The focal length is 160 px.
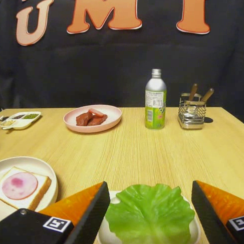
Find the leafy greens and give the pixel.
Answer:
[150, 222]

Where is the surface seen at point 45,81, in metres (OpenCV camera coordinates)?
(-0.461, -0.267, 0.867)

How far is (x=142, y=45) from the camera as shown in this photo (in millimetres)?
667

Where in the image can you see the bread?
(20, 187)

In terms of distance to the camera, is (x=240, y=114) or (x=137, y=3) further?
(x=240, y=114)

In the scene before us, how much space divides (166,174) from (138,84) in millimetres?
557

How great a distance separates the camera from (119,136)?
48.9cm

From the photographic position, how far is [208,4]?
479 mm

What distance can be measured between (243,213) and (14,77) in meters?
1.261

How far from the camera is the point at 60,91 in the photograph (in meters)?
0.872

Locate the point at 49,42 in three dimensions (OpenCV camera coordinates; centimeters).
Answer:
(-42.0, -48.4, 74.3)

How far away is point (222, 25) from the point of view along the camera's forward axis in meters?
0.518

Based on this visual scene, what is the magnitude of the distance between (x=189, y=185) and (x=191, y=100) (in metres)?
0.273

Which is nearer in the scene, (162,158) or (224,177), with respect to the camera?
(224,177)

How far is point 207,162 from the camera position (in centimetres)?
32.4

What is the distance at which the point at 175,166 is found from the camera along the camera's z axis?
326 mm

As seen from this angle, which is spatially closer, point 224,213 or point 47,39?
point 224,213

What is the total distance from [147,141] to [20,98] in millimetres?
993

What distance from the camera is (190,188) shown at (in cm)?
25.7
